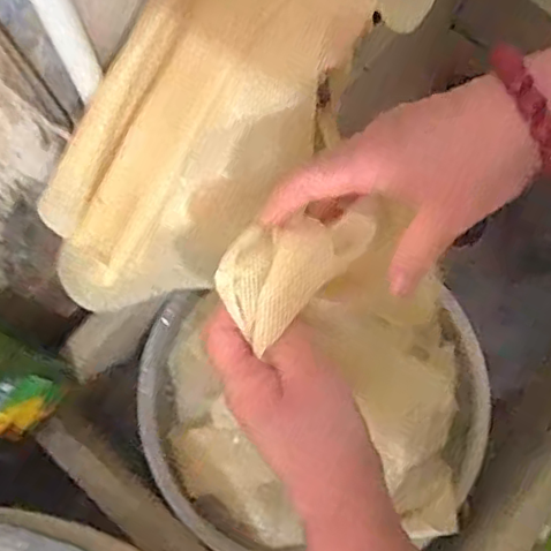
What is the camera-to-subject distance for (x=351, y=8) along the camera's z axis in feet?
1.456

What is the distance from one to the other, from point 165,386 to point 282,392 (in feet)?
1.502

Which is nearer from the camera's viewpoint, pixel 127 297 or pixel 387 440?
pixel 127 297

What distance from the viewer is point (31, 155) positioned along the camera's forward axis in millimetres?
485

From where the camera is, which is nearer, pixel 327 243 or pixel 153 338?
pixel 327 243

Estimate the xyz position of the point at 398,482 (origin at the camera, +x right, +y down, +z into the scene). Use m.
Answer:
(0.135, 0.226, 0.786)

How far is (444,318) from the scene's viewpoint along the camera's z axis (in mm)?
791

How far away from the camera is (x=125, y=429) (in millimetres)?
837

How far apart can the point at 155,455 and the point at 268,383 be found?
1.494 ft

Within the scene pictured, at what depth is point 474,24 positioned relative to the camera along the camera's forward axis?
0.828 meters

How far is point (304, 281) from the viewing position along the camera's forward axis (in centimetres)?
37.0

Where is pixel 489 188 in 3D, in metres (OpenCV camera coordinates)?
(0.099, -0.041, 0.321)

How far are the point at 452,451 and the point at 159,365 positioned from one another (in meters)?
0.334

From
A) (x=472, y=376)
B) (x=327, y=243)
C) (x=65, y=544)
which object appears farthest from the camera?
(x=472, y=376)

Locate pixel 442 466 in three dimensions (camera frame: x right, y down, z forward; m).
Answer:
(0.182, 0.206, 0.777)

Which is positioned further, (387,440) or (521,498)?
(387,440)

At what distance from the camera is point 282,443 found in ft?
1.142

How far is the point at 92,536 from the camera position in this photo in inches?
21.27

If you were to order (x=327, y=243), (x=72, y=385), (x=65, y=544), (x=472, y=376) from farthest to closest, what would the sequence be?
(x=472, y=376) → (x=72, y=385) → (x=65, y=544) → (x=327, y=243)

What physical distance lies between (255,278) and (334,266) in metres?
0.043

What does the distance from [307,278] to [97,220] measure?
19.3 centimetres

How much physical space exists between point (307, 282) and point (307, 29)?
6.61 inches

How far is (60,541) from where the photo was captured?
1.729ft
